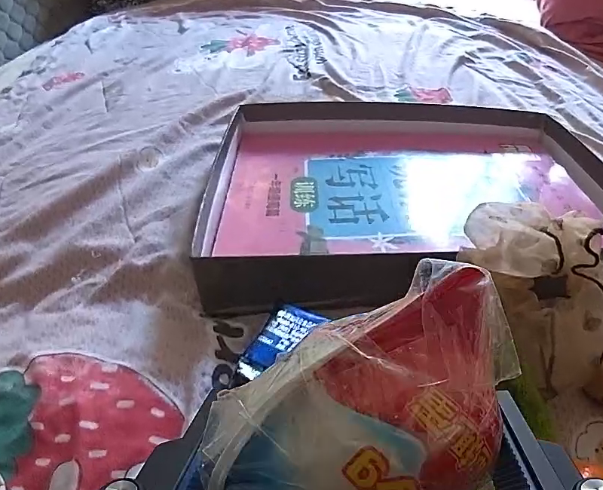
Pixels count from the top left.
**Question:** Along the viewing direction, how far away is the surface at column 417, row 184?
Options: 34.6 centimetres | 3.4 centimetres | 7.4 centimetres | 16.0 centimetres
**Answer:** 34.6 centimetres

**Question:** Depth of the surface at column 179, row 356 from the viewer?
Options: 41.2 centimetres | 22.2 centimetres
**Answer:** 22.2 centimetres

**Question:** Compared to the surface at column 53, row 321, how much farther from the lens is the surface at column 503, row 35?
Options: 95.7 centimetres | 49.4 centimetres | 13.2 centimetres | 25.5 centimetres
**Answer:** 49.4 centimetres

**Question:** closer one? the surface at column 336, row 121 / the surface at column 518, row 391
Options: the surface at column 518, row 391 | the surface at column 336, row 121
**Answer:** the surface at column 518, row 391

**Question:** For this image, determine the depth of the surface at column 517, row 41.
Options: 72.2 centimetres | 152.0 centimetres
**Answer:** 72.2 centimetres

